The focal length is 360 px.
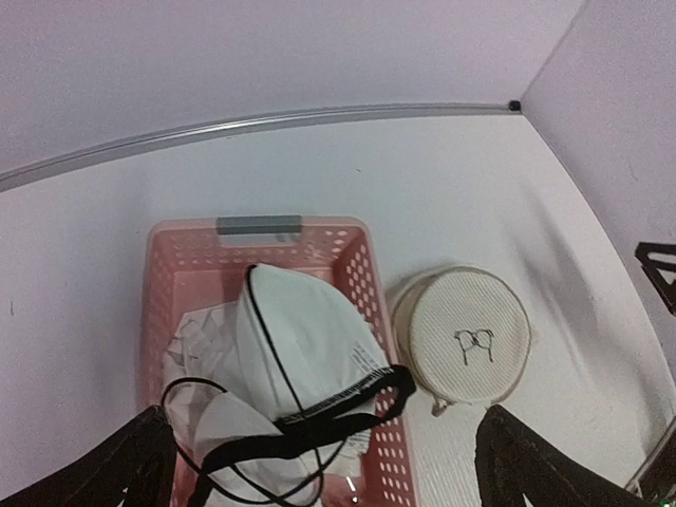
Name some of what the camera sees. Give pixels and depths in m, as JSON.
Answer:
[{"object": "metal strip", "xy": [316, 116], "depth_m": 0.547}, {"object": "pink basket", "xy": [359, 254], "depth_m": 0.355}, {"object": "laundry bag", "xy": [462, 336], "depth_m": 0.362}]

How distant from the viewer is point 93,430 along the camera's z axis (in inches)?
10.73

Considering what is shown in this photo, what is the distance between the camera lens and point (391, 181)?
49.9cm

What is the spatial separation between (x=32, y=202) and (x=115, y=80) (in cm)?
20.1

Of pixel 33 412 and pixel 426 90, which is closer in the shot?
pixel 33 412

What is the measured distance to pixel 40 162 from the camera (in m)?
0.42

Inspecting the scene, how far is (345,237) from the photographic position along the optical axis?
35.9 cm

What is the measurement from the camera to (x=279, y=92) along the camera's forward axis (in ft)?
1.68

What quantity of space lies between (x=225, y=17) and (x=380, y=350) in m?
0.41

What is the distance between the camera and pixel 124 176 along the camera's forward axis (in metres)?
0.42

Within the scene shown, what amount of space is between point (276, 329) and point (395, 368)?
0.345ft

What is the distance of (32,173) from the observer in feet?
1.33

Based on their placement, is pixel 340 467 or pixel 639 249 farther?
pixel 639 249

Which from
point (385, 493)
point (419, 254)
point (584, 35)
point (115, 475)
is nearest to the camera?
point (115, 475)

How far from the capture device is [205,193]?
16.92 inches

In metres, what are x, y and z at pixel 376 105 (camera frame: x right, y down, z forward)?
(0.083, -0.251, 0.598)

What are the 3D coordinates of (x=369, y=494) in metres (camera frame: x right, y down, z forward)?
(0.039, 0.241, 0.295)

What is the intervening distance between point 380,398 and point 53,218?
1.451ft
